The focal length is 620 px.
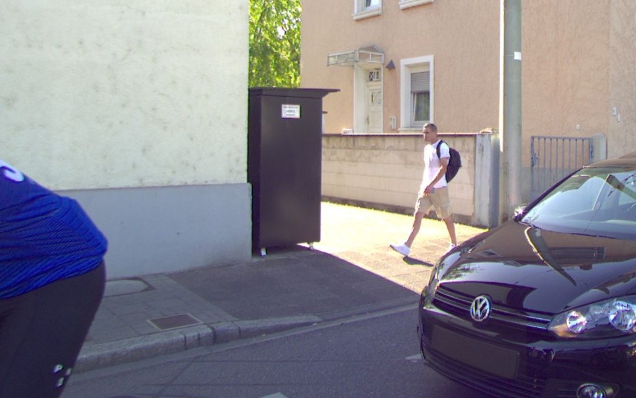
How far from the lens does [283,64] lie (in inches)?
1116

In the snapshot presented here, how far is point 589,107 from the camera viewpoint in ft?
38.5

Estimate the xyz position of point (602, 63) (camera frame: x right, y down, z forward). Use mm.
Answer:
(5563, -2521, 11448)

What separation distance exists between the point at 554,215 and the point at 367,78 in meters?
14.3

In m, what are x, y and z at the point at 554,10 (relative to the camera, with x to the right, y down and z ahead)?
(4.93, -3.77, 12.29)

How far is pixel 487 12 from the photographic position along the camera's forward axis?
13.8 m

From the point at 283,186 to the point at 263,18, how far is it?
24758mm

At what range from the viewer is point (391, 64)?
16.9 m

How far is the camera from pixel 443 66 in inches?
599

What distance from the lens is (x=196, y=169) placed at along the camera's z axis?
279 inches

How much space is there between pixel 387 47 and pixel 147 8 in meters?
11.2

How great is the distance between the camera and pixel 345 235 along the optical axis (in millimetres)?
9016

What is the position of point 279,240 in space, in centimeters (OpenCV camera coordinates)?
(-45, 48, 774)

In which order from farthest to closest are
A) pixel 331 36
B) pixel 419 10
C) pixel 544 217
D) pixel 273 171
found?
pixel 331 36, pixel 419 10, pixel 273 171, pixel 544 217

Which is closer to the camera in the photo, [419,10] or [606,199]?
[606,199]

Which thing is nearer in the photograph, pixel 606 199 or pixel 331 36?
pixel 606 199

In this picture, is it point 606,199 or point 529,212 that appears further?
point 606,199

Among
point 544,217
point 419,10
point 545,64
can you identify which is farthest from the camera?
point 419,10

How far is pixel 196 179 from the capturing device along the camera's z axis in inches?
280

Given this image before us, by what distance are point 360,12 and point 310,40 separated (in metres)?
2.93

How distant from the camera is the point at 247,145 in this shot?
24.2 ft

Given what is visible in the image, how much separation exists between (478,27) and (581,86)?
319 centimetres

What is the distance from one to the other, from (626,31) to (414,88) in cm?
610
